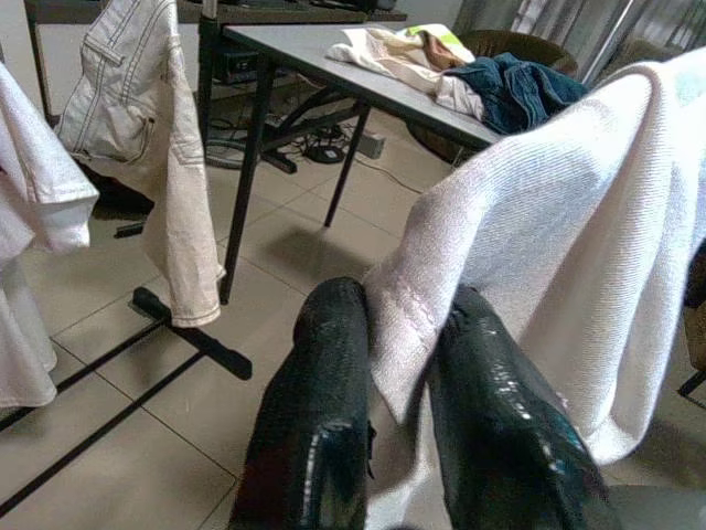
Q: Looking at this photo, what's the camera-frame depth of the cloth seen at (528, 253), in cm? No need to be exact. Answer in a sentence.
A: Along the camera's viewing axis, the cloth seen at (528, 253) is 10cm out.
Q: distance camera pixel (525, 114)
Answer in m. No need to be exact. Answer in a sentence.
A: Along the camera's viewing axis, pixel (525, 114) is 0.71m out.
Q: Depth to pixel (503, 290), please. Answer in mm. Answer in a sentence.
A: Pixel (503, 290) sits 110mm from the camera.
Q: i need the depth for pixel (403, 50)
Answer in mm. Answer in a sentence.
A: The camera is separated from pixel (403, 50) by 872mm.
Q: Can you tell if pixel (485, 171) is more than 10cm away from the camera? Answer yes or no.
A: No.
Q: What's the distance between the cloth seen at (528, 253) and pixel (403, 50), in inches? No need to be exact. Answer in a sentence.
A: The cloth seen at (528, 253) and pixel (403, 50) are 34in apart.
